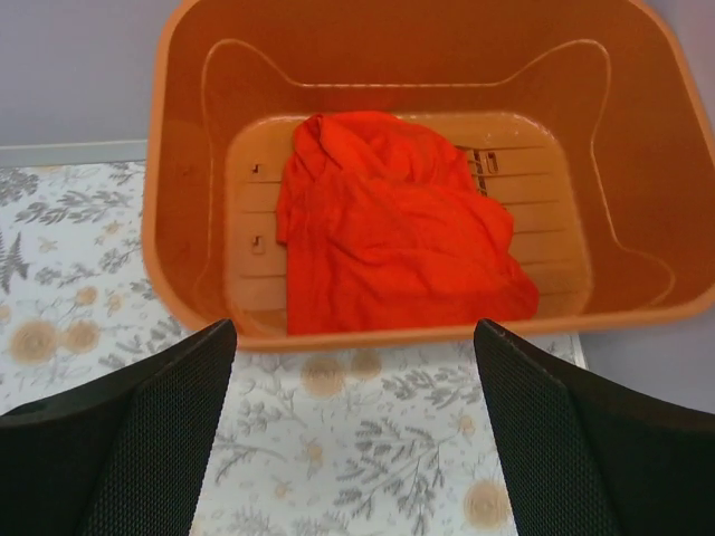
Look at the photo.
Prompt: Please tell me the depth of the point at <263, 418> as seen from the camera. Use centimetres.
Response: 38.7 centimetres.

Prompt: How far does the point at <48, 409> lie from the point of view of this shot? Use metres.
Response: 0.074 metres.

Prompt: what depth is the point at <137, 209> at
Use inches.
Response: 17.1 inches.

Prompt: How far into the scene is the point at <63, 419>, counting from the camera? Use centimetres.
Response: 6.7 centimetres.

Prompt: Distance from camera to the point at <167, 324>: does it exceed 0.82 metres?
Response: No.

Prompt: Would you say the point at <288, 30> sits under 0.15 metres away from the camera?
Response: No.

